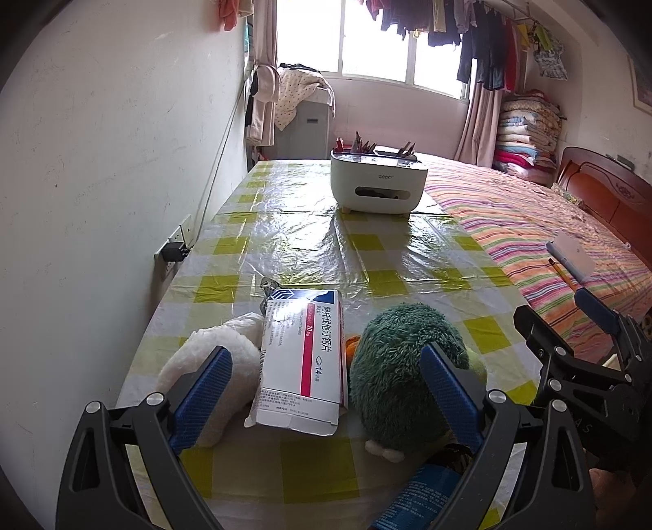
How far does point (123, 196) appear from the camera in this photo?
0.394 m

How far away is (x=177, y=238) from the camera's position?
2.197 ft

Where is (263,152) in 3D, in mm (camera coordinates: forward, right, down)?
(1792, -502, -1004)

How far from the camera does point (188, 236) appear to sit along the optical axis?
755 millimetres

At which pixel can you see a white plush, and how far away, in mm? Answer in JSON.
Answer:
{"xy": [239, 378], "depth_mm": 166}

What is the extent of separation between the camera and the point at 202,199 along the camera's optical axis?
85.0cm

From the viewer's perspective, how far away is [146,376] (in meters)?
0.194

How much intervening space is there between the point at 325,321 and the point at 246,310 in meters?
0.110

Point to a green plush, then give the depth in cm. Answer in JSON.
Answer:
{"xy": [391, 367], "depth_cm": 12.5}

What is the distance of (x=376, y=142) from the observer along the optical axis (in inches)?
91.92

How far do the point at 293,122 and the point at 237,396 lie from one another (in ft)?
6.646

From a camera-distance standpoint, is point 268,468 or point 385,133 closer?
point 268,468

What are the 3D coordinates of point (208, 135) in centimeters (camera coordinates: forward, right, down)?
(81.2, -47.4, -57.3)

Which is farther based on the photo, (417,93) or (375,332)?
(417,93)

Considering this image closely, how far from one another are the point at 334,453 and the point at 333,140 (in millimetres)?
2653

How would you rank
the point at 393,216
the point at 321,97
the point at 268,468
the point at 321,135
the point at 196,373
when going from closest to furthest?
the point at 196,373
the point at 268,468
the point at 393,216
the point at 321,97
the point at 321,135

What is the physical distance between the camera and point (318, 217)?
494mm

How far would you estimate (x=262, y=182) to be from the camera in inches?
26.31

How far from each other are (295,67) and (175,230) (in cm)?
176.6

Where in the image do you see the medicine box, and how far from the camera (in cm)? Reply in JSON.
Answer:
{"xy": [304, 363], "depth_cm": 17.9}
